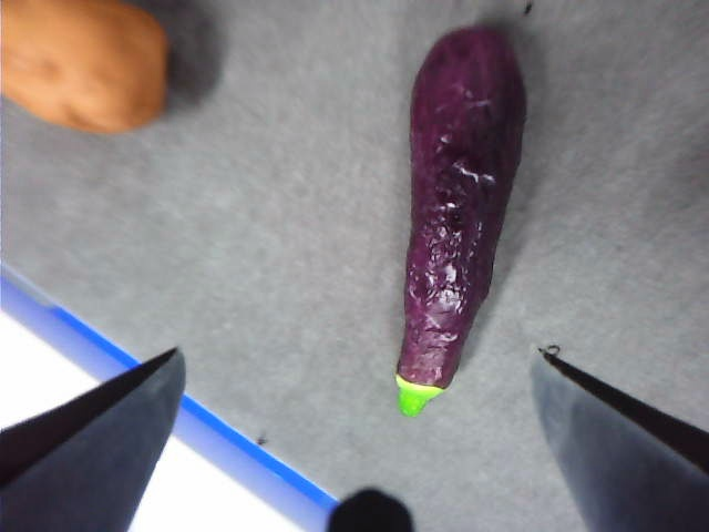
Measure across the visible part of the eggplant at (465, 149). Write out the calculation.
Real size ≈ 14.0 cm
Edge pixels: (453, 375), (472, 28)
Size in the image = √((472 - 453)² + (375 - 28)²) = 348 px
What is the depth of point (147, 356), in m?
0.291
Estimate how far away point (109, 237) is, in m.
0.277
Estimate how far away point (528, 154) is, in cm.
21.3
